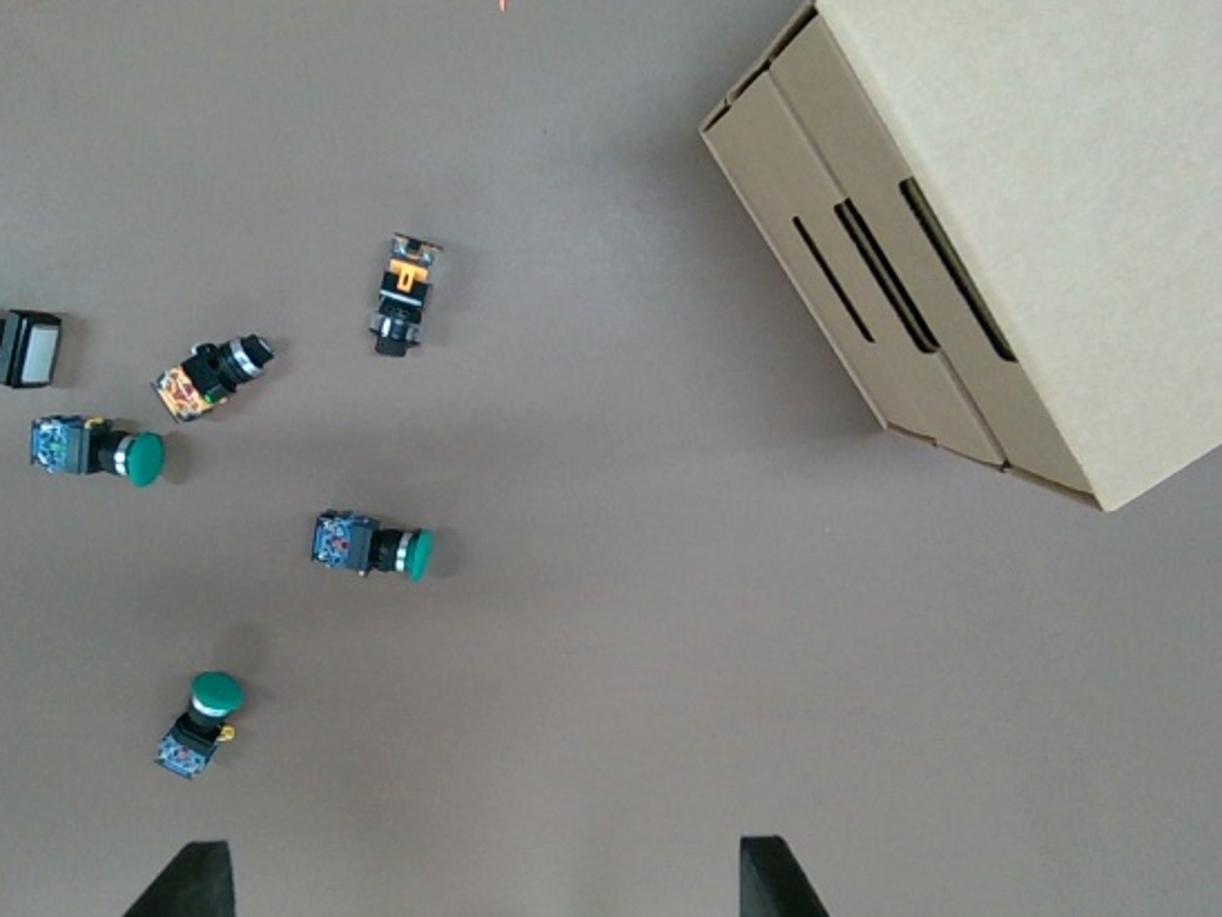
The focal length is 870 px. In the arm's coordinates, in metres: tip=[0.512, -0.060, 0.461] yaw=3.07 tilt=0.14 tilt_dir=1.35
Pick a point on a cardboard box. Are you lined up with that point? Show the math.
Cardboard box: pixel (997, 195)
Going straight down, the gripper lands at: (535, 459)
Gap right in the image ≈ 0.185 m
Gap up in the image ≈ 0.143 m
Image right, in the arm's axes = (cos(yaw), sin(yaw)) = (cos(3.07), sin(3.07)) = (-0.997, 0.072)
Image up, in the arm's axes = (-sin(yaw), cos(yaw)) = (-0.072, -0.997)
Move = gap right × image right + gap up × image up = 0.185 × (-0.997, 0.072) + 0.143 × (-0.072, -0.997) = (-0.195, -0.129) m
Target = tip + move = (0.512, -0.060) + (-0.195, -0.129) = (0.317, -0.189) m
Distance to move = √((-0.195)² + (-0.129)²) = 0.234 m
Lined up (within 0.02 m)? 0.234 ≥ 0.02, so no
